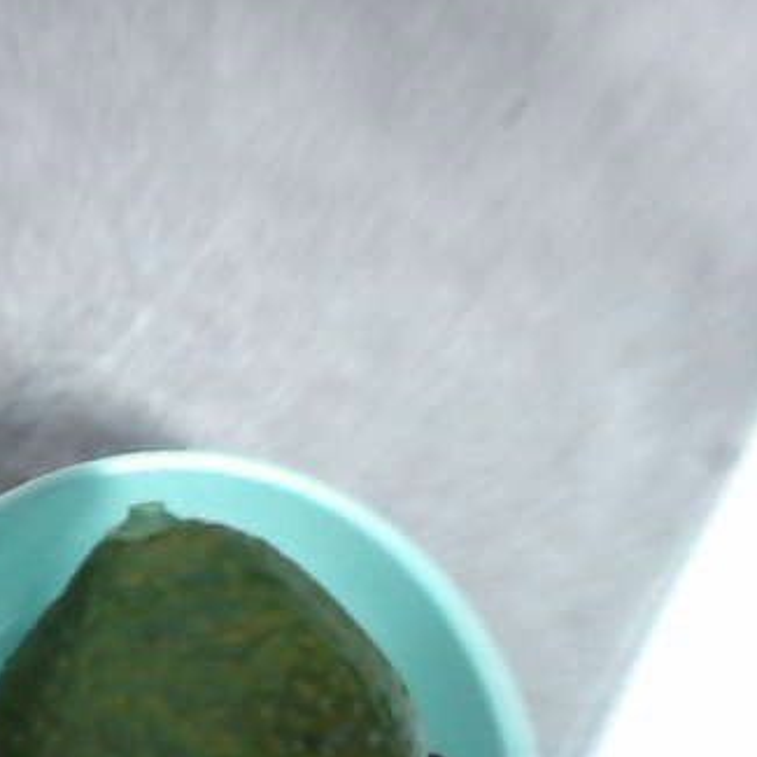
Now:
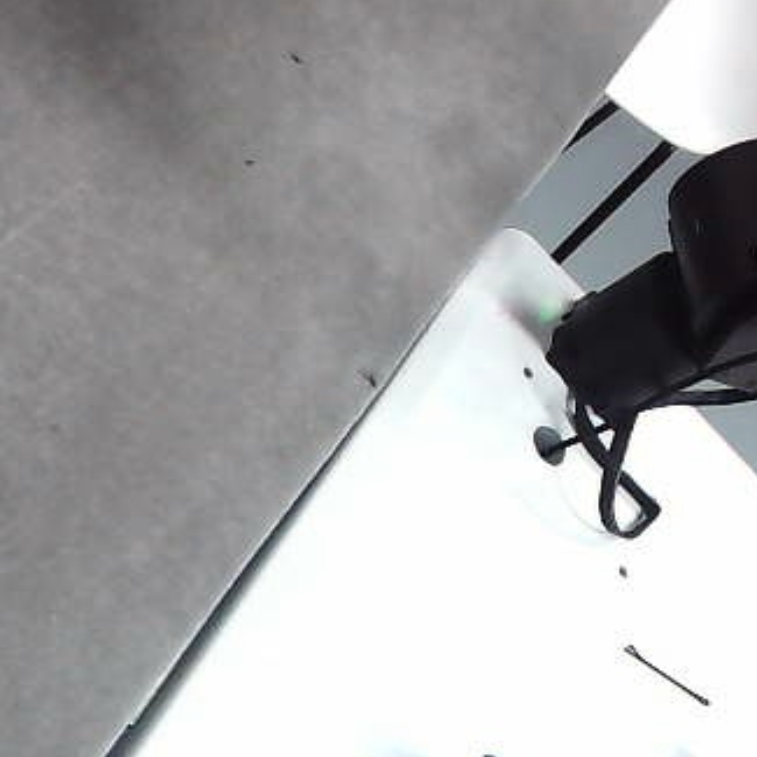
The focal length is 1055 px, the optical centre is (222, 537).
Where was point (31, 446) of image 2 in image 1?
hidden
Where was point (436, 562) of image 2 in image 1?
out of view
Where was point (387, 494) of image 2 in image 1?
[745, 658]
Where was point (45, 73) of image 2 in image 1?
[184, 12]
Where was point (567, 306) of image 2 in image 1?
out of view
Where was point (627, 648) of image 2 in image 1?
out of view
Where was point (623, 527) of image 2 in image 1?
out of view
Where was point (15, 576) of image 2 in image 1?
out of view
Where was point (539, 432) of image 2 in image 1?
out of view
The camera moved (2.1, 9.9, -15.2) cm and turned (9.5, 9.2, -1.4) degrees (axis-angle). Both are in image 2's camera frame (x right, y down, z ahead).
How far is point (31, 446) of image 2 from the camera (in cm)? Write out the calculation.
In image 1: hidden, so can't triangulate
Depth: about 35.9 cm
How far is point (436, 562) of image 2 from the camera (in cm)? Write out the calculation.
In image 1: out of view, so can't triangulate
Depth: about 44.3 cm
